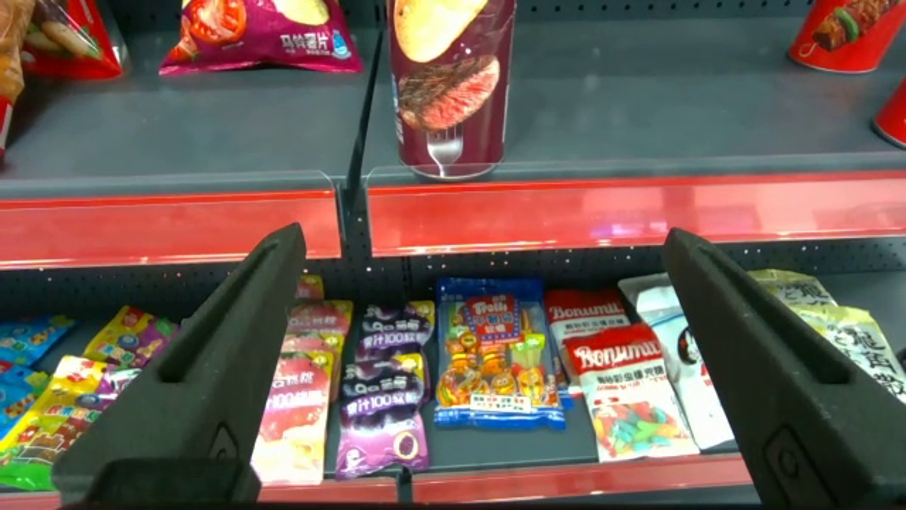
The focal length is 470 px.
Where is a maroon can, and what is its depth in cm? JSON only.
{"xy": [450, 34], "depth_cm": 21.4}
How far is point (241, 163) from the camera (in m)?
0.282
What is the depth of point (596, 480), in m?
0.561
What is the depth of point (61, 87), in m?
0.381
